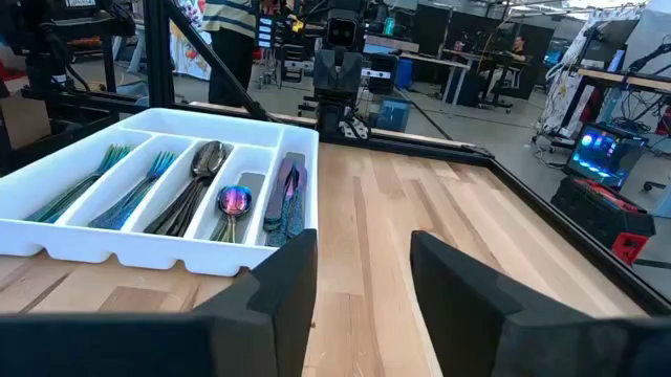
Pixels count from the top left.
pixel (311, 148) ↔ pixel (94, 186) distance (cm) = 31.2
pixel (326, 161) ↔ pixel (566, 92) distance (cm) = 374.7
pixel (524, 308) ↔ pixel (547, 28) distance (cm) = 552.8
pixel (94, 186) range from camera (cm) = 35.9
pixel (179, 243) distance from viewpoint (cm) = 29.1
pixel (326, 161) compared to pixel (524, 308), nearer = pixel (524, 308)
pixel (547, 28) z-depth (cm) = 436.6
